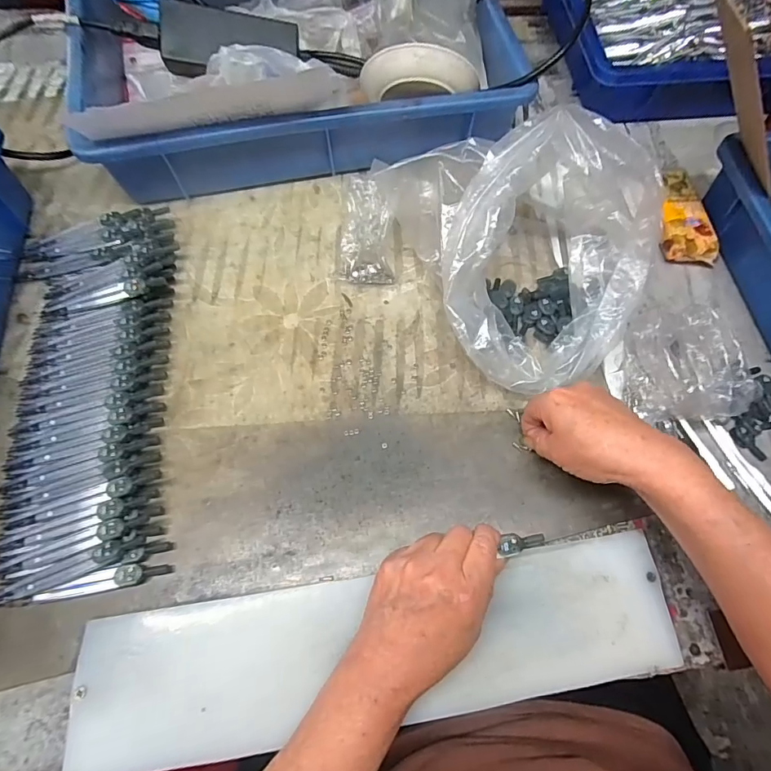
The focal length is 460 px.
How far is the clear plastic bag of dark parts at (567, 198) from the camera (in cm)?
40.0
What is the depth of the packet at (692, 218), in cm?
48.4
